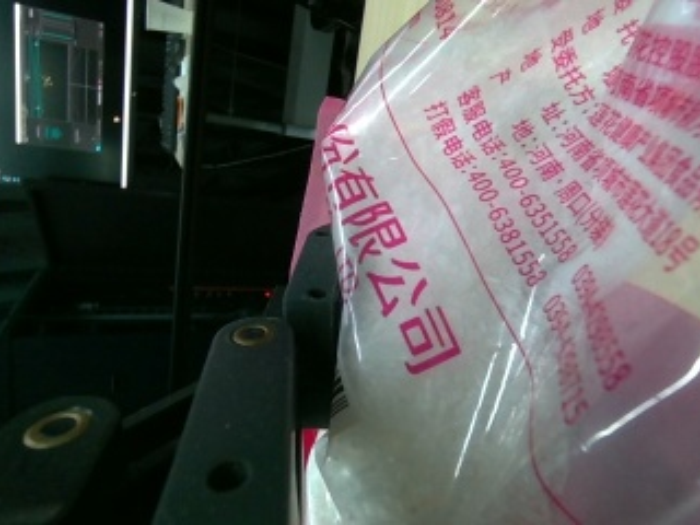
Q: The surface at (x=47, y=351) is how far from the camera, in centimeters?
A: 146.1 cm, roughly.
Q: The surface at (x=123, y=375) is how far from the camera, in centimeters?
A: 155.0 cm, roughly.
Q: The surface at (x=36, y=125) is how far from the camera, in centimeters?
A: 143.9 cm, roughly.
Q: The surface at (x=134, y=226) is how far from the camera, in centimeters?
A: 161.7 cm, roughly.
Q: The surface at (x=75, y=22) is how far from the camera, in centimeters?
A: 138.1 cm, roughly.
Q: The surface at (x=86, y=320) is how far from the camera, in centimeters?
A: 156.9 cm, roughly.
